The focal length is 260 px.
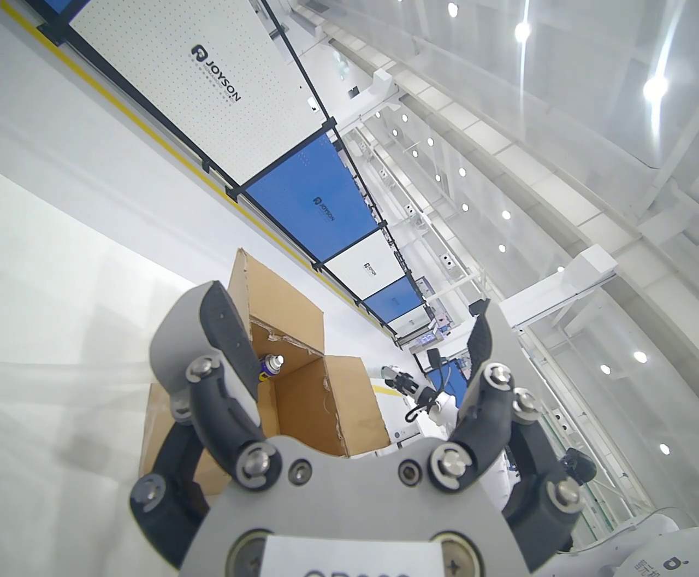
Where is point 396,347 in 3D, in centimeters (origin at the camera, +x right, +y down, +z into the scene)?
(96.8, 135.3, 606.5)

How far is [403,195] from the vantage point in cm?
773.2

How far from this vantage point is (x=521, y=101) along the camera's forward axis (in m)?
4.722

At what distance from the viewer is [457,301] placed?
7155mm

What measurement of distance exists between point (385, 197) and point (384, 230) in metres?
4.473

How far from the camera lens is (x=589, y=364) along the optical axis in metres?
6.111

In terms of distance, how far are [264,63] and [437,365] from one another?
2310 mm

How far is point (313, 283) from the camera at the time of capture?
334.4 centimetres

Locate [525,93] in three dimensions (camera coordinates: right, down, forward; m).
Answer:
(3.154, -3.633, 4.567)

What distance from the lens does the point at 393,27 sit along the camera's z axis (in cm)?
629.5

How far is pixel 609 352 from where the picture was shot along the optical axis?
210.30 inches

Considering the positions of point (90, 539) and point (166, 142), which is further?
point (166, 142)

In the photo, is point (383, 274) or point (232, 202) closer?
point (232, 202)

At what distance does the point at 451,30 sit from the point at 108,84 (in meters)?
6.399

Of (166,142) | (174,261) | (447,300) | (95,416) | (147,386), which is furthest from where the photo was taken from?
(447,300)

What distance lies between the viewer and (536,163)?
203.60 inches

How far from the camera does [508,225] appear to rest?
20.317ft

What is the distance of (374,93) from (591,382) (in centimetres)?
916.2

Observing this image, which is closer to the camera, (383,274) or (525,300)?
(383,274)

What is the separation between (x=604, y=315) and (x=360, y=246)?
17.598 ft

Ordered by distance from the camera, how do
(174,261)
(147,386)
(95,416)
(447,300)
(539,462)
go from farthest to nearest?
(447,300) → (174,261) → (147,386) → (95,416) → (539,462)

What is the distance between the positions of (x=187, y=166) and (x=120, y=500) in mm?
2353

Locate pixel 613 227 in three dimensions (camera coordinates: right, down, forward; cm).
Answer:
(457.9, -110.0, 433.6)
